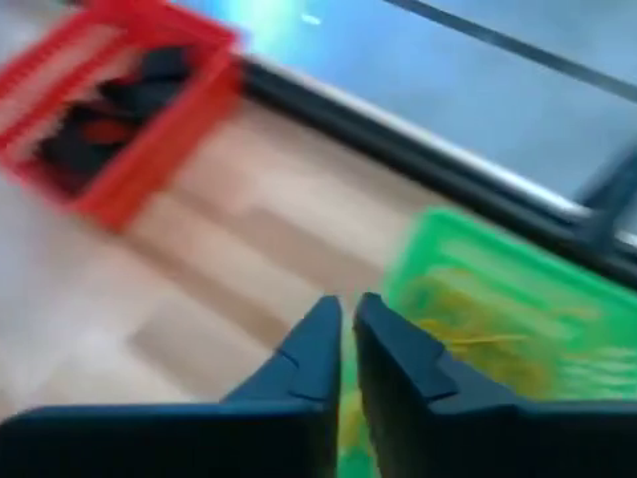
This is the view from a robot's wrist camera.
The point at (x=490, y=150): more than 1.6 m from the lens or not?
No
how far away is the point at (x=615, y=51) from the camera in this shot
1.29 m
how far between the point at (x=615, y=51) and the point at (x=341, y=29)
0.82 m
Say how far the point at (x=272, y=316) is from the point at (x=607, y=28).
1.59 m
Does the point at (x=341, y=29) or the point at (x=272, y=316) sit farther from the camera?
The point at (x=341, y=29)
